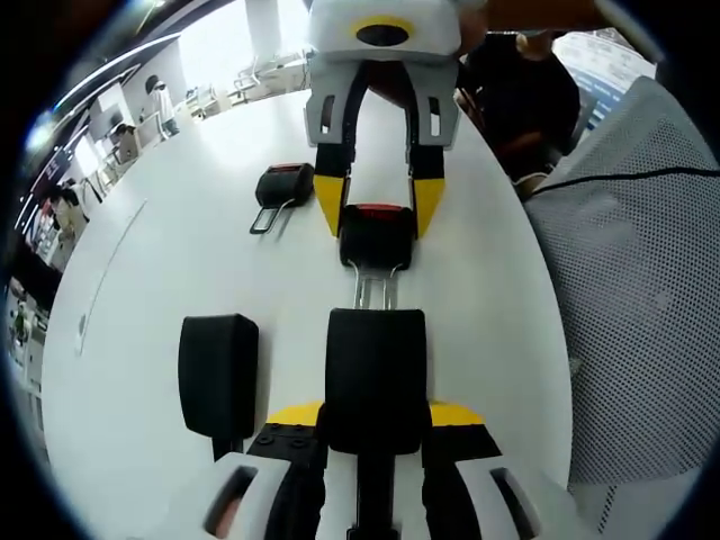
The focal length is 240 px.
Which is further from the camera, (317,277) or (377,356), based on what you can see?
(317,277)

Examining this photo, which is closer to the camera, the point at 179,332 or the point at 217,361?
the point at 217,361

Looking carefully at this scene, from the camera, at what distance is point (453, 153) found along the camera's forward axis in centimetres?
25.3

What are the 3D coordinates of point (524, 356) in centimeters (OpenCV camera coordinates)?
(10.5, 4.7, 13.7)

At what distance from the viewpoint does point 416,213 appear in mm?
163

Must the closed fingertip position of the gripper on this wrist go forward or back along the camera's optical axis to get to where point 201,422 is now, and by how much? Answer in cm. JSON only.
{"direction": "back", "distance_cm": 1.9}

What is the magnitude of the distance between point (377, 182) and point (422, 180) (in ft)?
0.280

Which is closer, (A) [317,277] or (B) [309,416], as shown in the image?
(B) [309,416]

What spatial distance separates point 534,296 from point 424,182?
0.122 metres

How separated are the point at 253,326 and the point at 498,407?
0.540 feet

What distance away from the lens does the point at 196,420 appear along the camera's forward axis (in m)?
0.096

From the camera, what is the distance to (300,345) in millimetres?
144

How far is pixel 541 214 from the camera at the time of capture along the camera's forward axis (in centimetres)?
19.1

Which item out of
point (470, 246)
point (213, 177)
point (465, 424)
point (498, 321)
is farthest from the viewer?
point (213, 177)

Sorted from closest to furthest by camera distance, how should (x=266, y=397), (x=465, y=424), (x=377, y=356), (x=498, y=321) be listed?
(x=465, y=424) < (x=377, y=356) < (x=266, y=397) < (x=498, y=321)

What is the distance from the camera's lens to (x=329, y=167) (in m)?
0.144

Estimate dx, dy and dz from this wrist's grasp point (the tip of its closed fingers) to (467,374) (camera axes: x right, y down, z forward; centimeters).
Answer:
(5.5, -0.5, 1.9)

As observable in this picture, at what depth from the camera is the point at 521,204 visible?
0.705ft

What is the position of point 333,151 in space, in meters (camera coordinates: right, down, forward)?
(-0.026, -0.091, 0.139)

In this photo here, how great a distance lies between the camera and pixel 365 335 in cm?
10.8

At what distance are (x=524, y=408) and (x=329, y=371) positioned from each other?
0.419ft

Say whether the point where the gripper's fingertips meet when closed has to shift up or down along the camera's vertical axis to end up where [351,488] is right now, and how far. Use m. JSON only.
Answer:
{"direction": "down", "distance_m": 0.057}

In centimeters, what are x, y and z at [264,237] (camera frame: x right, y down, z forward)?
(-9.3, -4.3, 18.8)

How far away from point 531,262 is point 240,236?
0.853 feet

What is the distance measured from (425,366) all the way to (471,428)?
0.036 metres

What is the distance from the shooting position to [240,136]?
1.027 ft

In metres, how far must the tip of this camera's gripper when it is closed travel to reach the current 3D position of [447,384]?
0.044
